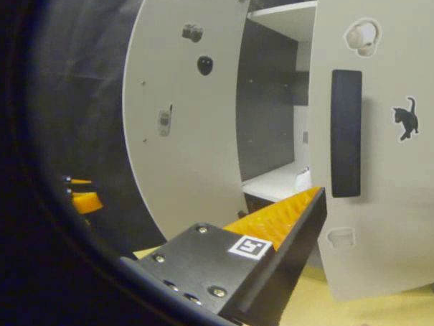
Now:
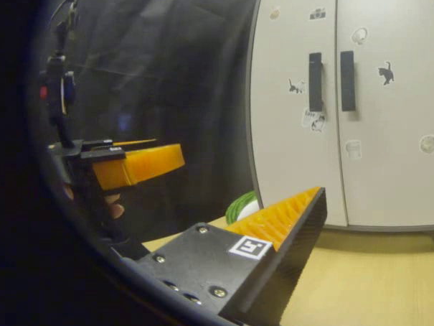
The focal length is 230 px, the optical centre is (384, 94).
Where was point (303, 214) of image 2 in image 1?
on the gripper
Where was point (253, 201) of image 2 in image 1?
hidden
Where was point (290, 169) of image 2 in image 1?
hidden
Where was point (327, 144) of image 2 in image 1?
hidden
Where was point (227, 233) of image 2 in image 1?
on the gripper
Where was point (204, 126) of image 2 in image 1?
hidden
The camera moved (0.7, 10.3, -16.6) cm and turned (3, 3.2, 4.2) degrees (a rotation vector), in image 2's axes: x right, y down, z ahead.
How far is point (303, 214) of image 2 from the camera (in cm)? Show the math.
Match in image 1: it moves with the camera, so can't triangulate
Depth by eye ≈ 10.9 cm
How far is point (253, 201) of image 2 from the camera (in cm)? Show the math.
Match in image 1: hidden, so can't triangulate
Depth by eye ≈ 58.5 cm
